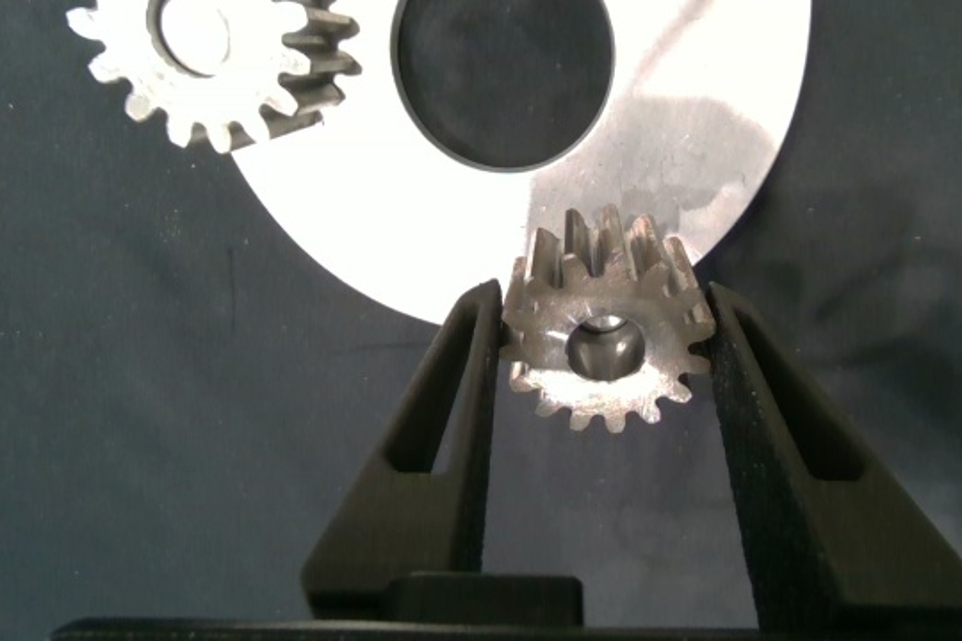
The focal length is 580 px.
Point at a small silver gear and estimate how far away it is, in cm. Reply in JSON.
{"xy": [636, 332], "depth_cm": 11.5}
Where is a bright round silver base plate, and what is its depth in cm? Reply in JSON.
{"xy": [412, 219], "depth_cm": 15.0}
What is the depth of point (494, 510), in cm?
19.9
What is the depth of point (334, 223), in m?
0.149
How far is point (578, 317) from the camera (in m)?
0.107
